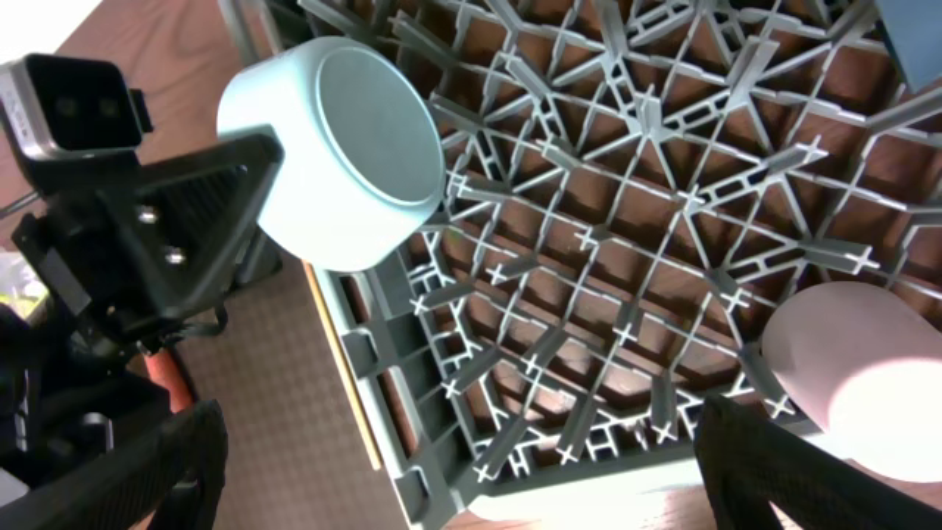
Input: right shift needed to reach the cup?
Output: no
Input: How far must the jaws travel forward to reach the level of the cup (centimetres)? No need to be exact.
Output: 13 cm
